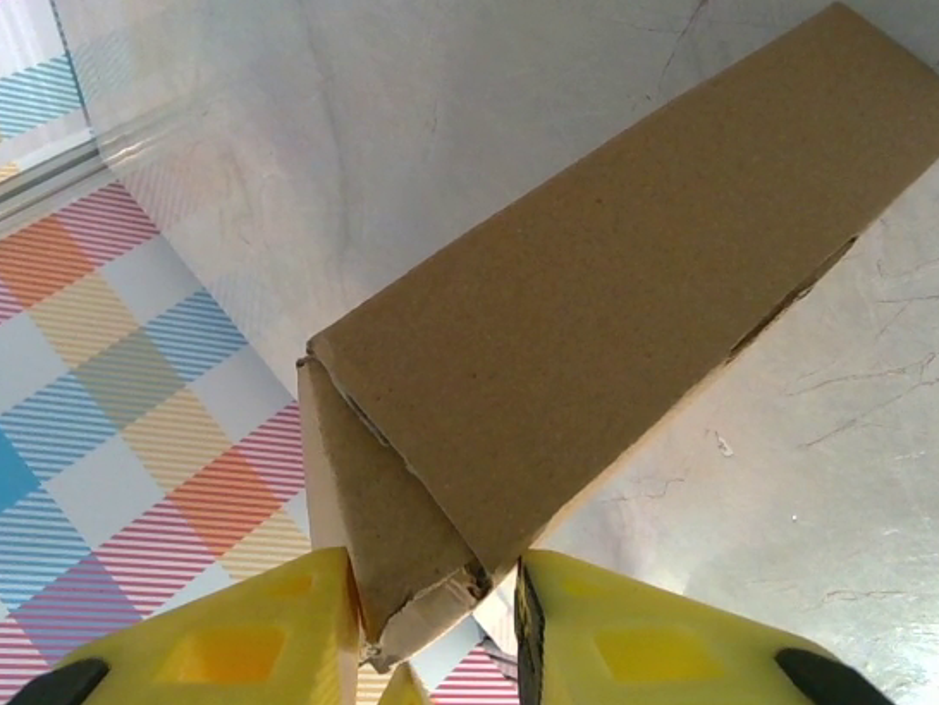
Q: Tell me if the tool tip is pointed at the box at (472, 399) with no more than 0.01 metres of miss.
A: no
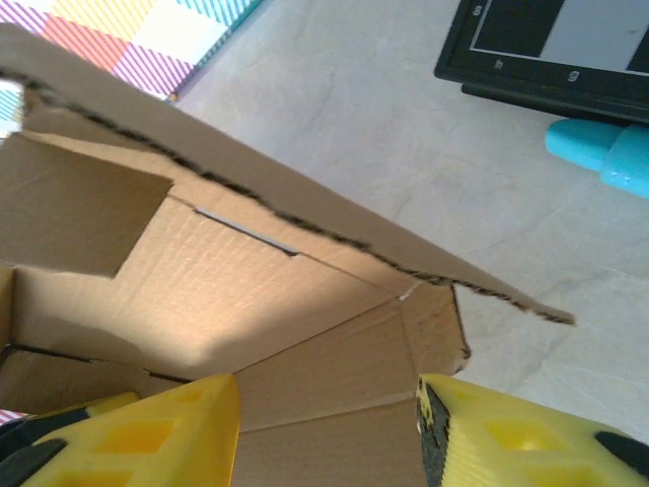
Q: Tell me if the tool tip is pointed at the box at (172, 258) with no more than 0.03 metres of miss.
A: no
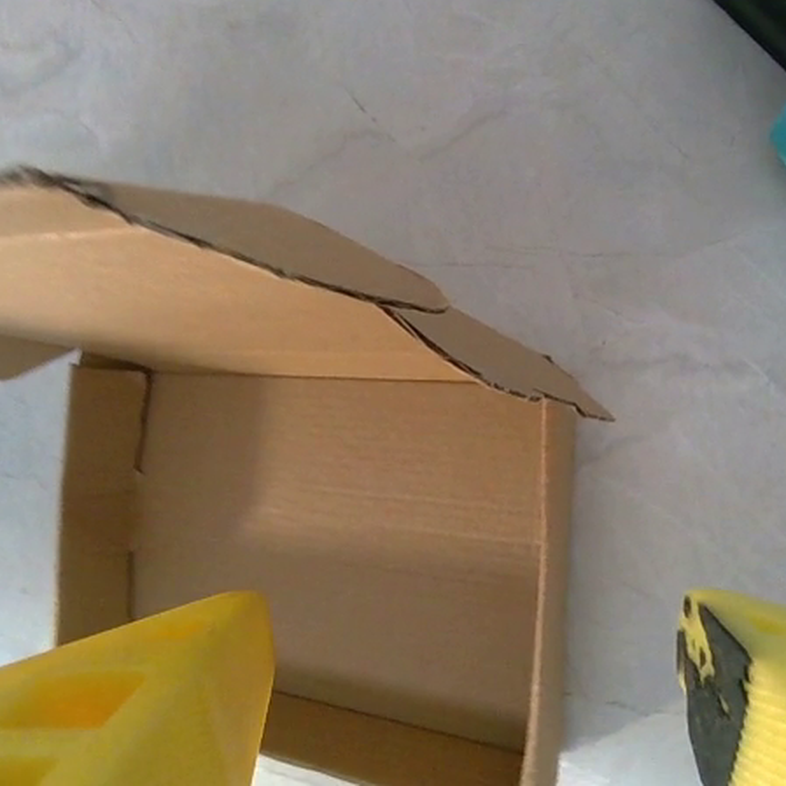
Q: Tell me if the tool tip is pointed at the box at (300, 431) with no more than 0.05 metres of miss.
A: no
